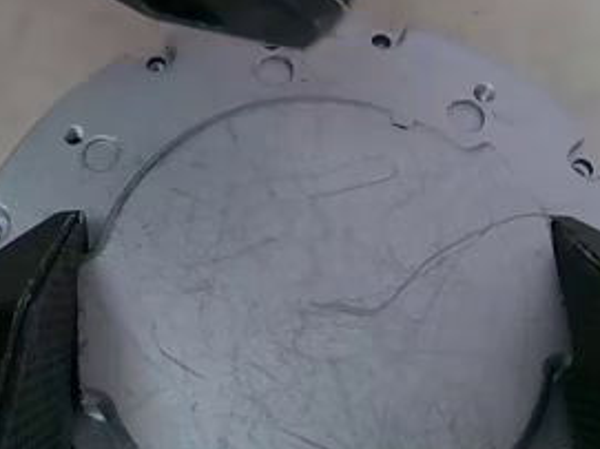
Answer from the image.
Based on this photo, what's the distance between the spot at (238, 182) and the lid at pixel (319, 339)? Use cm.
2.1cm
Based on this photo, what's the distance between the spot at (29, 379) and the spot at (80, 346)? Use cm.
1.9cm
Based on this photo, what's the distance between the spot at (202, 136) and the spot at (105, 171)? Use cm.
1.3cm
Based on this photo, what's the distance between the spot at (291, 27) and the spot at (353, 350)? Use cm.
3.6cm
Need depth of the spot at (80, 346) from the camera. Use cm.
9.7cm
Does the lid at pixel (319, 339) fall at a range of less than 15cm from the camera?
Yes
